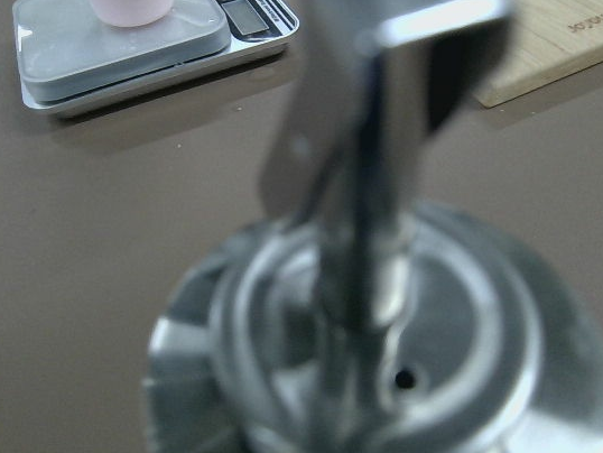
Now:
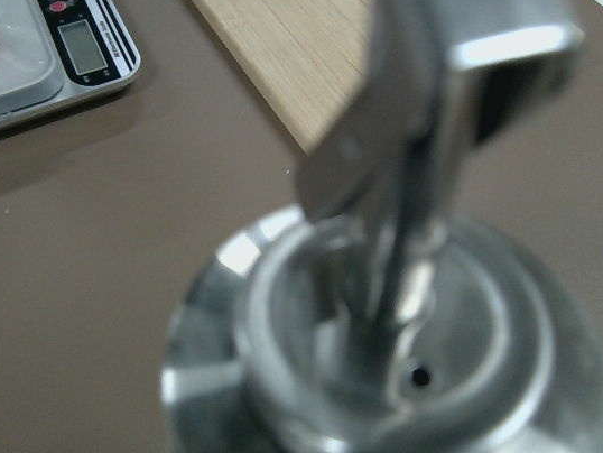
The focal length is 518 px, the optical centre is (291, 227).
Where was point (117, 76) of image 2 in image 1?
[278, 34]
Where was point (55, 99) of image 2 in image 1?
[224, 52]
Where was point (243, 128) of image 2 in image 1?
hidden
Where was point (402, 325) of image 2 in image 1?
moved
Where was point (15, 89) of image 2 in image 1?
[191, 38]
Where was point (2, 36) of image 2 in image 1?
[178, 3]
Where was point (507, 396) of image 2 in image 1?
moved
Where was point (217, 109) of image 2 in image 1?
hidden
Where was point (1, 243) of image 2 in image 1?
[175, 171]
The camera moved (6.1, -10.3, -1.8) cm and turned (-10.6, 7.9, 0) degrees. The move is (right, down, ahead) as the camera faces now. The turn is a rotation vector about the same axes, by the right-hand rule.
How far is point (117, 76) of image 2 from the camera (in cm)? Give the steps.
Same point in image 1: (278, 34)
Lens distortion: small
With the camera's turn undone = (278, 34) rotated by (10.6, -7.9, 0) degrees = (201, -89)
Parallax in y = -89 - 76 = -165 px
Pixels from centre = -89 - 227 = -316 px
Depth = (focal length × move down - pixels from centre × move ahead) / parallax = (518 × (-10.3) - (-316) × (-1.8)) / (-165) = (-5335.4 - 568.8) / (-165) = -5904.2 / (-165) = 35.8 cm
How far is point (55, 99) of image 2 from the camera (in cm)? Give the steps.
Same point in image 1: (224, 52)
Lens distortion: small
With the camera's turn undone = (224, 52) rotated by (10.6, -7.9, 0) degrees = (140, -71)
Parallax in y = -71 - 99 = -170 px
Pixels from centre = -71 - 227 = -298 px
Depth = (focal length × move down - pixels from centre × move ahead) / parallax = (518 × (-10.3) - (-298) × (-1.8)) / (-170) = (-5335.4 - 536.4) / (-170) = -5871.8 / (-170) = 34.5 cm
